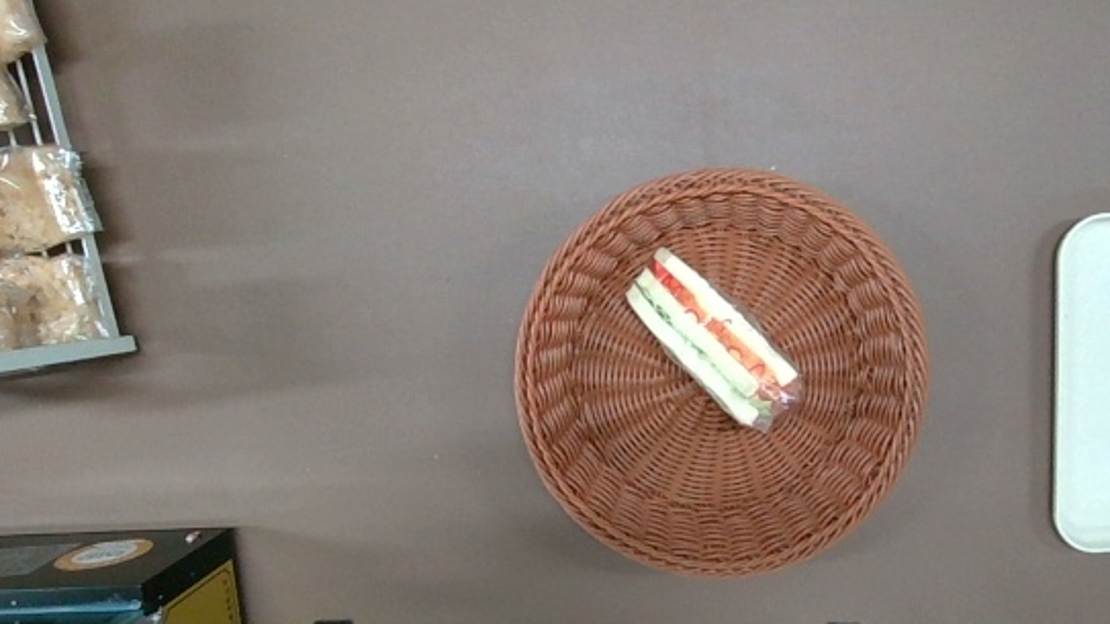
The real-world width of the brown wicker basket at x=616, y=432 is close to 29 centimetres.
